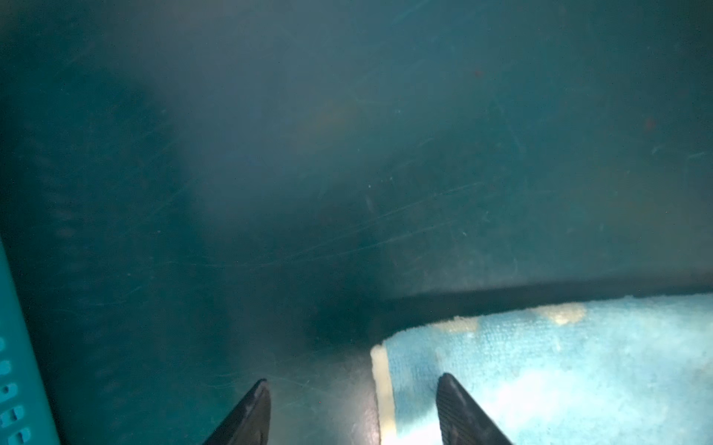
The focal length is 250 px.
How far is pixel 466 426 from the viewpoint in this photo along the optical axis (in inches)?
2.71

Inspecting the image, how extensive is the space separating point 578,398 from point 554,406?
10 mm

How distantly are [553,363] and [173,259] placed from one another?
183mm

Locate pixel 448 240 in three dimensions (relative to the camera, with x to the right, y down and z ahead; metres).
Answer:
(0.045, -0.001, 0.117)

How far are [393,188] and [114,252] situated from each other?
0.479 ft

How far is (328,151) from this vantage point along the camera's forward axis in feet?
0.393

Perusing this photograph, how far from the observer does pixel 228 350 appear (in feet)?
0.415

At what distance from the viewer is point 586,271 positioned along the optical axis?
0.372 ft

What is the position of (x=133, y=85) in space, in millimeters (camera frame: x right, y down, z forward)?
(-110, -74, 125)

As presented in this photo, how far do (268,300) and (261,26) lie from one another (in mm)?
124

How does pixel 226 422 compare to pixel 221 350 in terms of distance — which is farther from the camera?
pixel 221 350

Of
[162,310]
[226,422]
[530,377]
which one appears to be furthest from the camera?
[162,310]

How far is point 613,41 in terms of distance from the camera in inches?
4.31

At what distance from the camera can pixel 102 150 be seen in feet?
0.419

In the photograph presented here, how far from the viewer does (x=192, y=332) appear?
0.127 meters

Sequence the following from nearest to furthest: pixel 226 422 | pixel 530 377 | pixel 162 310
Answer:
pixel 226 422 → pixel 530 377 → pixel 162 310

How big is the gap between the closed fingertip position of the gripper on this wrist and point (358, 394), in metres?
0.034

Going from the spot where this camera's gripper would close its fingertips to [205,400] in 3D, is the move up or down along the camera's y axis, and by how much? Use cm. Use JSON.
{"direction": "down", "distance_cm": 2.5}

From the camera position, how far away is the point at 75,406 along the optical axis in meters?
0.134

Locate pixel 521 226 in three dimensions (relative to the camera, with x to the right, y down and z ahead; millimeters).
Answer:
(78, -7, 115)

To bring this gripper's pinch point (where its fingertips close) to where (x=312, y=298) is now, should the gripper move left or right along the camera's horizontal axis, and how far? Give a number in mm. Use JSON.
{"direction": "left", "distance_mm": 19}

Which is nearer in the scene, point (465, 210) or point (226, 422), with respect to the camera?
point (226, 422)

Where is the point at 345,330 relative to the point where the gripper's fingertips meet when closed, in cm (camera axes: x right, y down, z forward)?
(-0.2, -1.1, 2.8)

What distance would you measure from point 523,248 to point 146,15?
0.692ft

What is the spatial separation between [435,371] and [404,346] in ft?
0.052

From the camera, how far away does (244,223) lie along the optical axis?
0.124 metres
